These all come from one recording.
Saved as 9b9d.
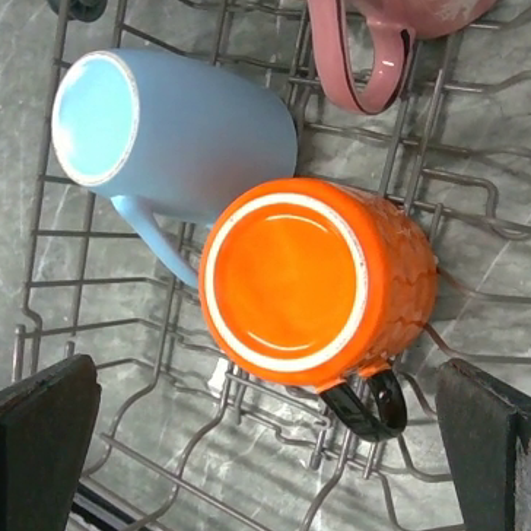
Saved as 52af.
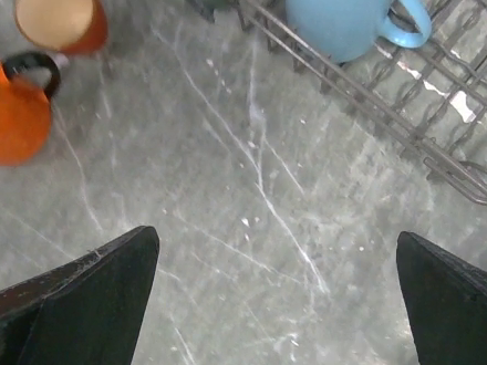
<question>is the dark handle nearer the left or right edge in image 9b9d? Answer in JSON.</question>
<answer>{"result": "right"}</answer>
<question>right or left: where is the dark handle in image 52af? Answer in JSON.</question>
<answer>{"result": "left"}</answer>
